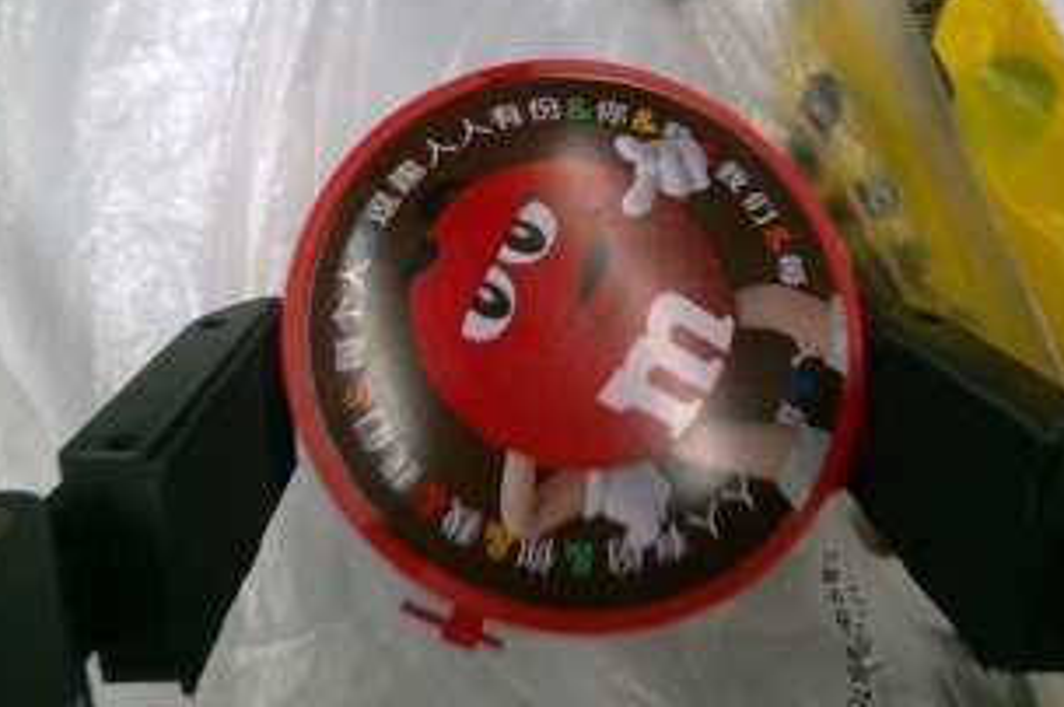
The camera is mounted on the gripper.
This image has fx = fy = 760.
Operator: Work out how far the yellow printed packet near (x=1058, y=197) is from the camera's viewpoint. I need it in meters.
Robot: About 0.089m.
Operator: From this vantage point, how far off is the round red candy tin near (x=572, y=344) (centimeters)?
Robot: 6.9cm.
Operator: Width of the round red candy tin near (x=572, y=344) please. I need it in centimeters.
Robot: Something like 5.5cm.
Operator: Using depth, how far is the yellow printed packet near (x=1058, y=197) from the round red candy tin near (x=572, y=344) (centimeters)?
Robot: About 6.5cm apart.
